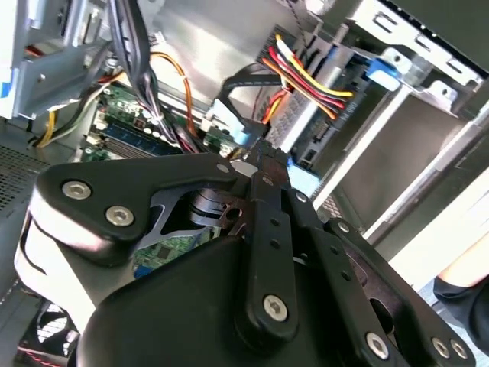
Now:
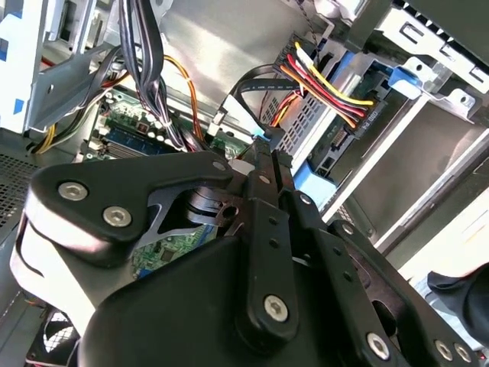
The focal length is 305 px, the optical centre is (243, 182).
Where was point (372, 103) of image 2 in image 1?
[351, 94]
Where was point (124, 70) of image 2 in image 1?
[120, 66]
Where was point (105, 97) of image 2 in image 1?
[103, 93]
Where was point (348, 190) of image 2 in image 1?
[332, 183]
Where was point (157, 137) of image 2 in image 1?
[152, 133]
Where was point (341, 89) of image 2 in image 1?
[322, 82]
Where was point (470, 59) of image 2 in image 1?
[446, 49]
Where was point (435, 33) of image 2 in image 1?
[408, 21]
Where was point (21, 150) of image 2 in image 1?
[23, 143]
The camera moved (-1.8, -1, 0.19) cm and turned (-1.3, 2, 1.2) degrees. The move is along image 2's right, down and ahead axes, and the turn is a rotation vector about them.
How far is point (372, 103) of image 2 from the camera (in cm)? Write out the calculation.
Same point in image 1: (351, 94)
Lens distortion: small
Corrected for the turn = (351, 94) rotated by (1.3, -2, -1.2) degrees = (338, 85)
Shift in x = 338 - 372 = -34 px
Pixels from centre = 338 - 243 = 95 px
Depth = (focal length * move right - pixels from centre * move ahead) / shift = (305 * (-1.8) - 95 * 0.19) / (-34) = (-549 - 18.05) / (-34) = -567.05 / (-34) = 16.7 cm
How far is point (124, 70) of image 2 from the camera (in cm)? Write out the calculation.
Same point in image 1: (120, 66)
Lens distortion: small
Corrected for the turn = (120, 66) rotated by (1.3, -2, -1.2) degrees = (104, 59)
Shift in x = 104 - 124 = -20 px
Pixels from centre = 104 - 243 = -139 px
Depth = (focal length * move right - pixels from centre * move ahead) / shift = (305 * (-1.8) - (-139) * 0.19) / (-20) = (-549 - (-26.41)) / (-20) = -522.59 / (-20) = 26.1 cm
